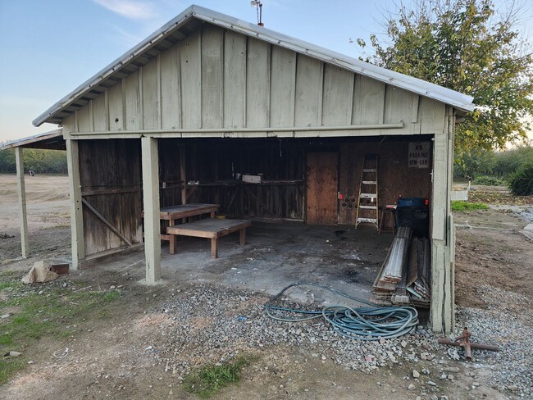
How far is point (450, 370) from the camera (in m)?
2.94
